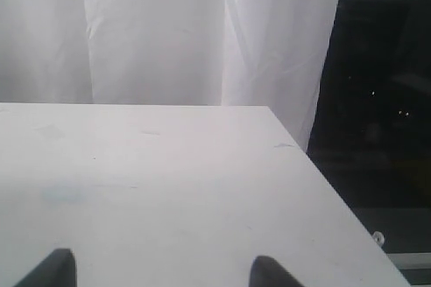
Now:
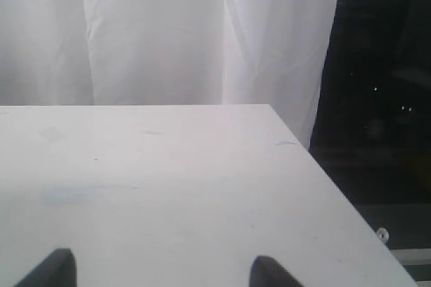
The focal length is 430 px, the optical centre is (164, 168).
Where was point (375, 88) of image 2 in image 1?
[372, 92]
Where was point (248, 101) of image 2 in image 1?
[247, 102]
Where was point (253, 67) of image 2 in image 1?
[253, 69]
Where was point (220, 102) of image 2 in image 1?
[219, 103]
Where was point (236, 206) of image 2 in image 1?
[233, 207]
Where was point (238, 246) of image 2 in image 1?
[235, 247]
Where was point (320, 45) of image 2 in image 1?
[319, 48]
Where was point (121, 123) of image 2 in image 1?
[120, 123]
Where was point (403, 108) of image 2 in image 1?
[400, 112]
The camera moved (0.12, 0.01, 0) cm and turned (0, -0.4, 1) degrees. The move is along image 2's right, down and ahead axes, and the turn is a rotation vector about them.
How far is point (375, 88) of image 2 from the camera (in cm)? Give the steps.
Match in image 1: (372, 92)
Lens distortion: small
Without the rotation = (372, 92) rotated by (0, 0.4, -1) degrees = (374, 88)
Disparity in x = 374 - 375 = -1 px, too small to triangulate
Depth ~ 137.3 cm
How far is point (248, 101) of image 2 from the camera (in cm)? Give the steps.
Match in image 1: (247, 102)
Lens distortion: small
Without the rotation = (247, 102) rotated by (0, 0.4, -1) degrees = (249, 100)
Disparity in x = 249 - 248 = 1 px, too small to triangulate
Depth ~ 85.7 cm
